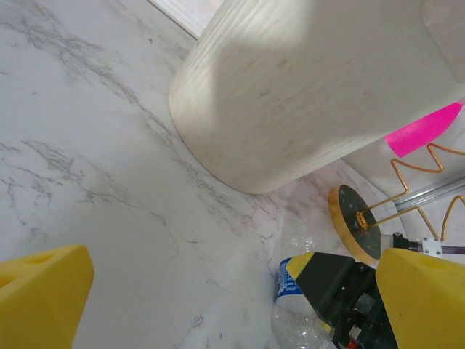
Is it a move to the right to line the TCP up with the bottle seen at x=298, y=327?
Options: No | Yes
Yes
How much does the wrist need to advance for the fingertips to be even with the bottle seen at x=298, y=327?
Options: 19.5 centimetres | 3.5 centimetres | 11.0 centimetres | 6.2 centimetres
11.0 centimetres
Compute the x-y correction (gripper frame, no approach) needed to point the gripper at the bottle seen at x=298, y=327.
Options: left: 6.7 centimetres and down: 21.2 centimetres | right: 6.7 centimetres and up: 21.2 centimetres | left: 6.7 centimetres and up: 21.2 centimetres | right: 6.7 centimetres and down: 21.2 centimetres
right: 6.7 centimetres and down: 21.2 centimetres
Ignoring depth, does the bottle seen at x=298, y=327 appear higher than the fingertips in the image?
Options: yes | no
no
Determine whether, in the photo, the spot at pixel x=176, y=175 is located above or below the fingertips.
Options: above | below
above
